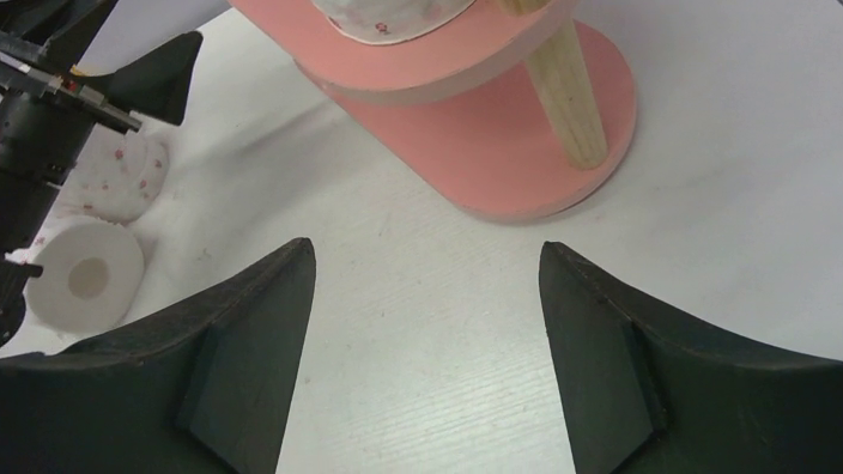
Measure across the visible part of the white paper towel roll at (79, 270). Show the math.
Real size ≈ 11.0 cm
Endpoints: (79, 217), (79, 332)
Size in the image = 332 − 217 = 115 px
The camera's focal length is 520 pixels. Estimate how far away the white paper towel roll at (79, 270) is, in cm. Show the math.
Distance from the camera = focal length × real size / size in the image = 520 × 11.0 / 115 = 49.7 cm
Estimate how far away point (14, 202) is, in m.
0.351
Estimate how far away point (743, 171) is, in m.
0.350
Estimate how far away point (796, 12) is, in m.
0.380
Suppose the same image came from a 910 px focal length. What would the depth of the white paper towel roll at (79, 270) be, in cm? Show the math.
Distance from the camera = focal length × real size / size in the image = 910 × 11.0 / 115 = 87.0 cm
